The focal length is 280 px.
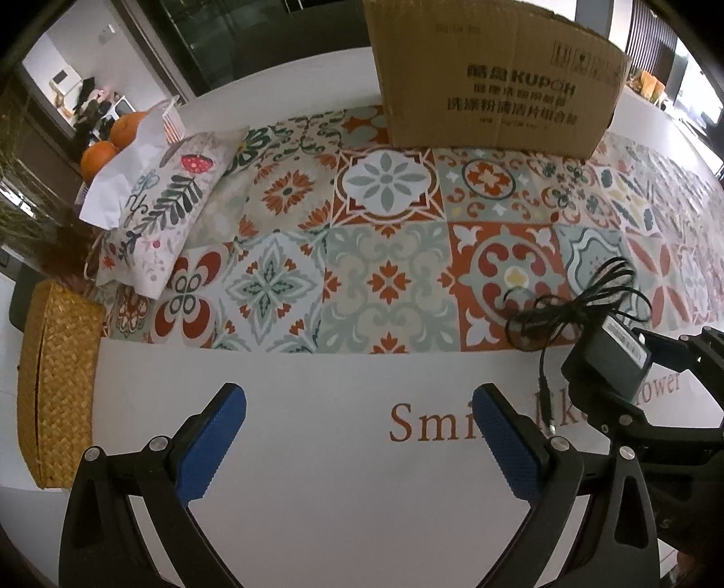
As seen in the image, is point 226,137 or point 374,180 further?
point 226,137

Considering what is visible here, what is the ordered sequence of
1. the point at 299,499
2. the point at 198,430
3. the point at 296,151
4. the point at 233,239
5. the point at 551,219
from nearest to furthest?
the point at 198,430 → the point at 299,499 → the point at 551,219 → the point at 233,239 → the point at 296,151

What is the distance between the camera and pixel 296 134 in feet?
0.914

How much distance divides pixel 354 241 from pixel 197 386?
0.567 feet

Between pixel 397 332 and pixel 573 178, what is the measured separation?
242 mm

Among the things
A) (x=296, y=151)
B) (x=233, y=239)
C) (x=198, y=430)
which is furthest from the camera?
(x=296, y=151)

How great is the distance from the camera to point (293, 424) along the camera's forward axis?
0.171 meters

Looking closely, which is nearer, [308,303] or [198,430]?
[198,430]

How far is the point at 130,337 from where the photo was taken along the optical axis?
22.6 cm

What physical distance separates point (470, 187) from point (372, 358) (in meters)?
0.165

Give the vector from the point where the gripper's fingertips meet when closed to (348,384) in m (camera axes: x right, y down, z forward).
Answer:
(-0.006, 0.015, 0.043)

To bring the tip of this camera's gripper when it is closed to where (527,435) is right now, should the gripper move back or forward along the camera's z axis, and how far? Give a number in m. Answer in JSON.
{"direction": "back", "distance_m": 0.061}

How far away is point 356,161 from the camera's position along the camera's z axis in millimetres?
239

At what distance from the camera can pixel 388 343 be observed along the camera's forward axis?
0.585ft

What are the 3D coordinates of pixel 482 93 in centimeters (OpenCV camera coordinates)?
(10.1, -17.5, 16.0)

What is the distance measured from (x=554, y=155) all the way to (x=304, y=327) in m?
0.304

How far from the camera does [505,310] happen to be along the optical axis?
0.559 ft

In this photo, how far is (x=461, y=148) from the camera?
227 mm

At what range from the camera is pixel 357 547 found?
135mm

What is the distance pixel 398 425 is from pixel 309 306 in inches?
4.01

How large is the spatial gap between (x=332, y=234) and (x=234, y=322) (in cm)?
10.5

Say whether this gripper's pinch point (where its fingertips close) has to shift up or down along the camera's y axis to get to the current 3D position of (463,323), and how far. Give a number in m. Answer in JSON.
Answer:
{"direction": "up", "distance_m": 0.024}

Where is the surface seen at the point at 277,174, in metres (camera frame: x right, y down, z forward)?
(-0.084, -0.137, 0.255)

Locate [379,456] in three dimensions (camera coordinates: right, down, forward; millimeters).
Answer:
(13, 92, 155)

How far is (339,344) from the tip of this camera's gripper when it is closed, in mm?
56

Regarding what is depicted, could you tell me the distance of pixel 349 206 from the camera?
222 mm
